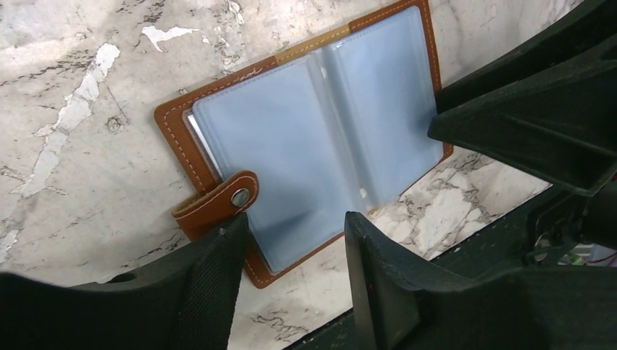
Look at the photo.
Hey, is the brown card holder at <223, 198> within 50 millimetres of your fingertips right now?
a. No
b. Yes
b. Yes
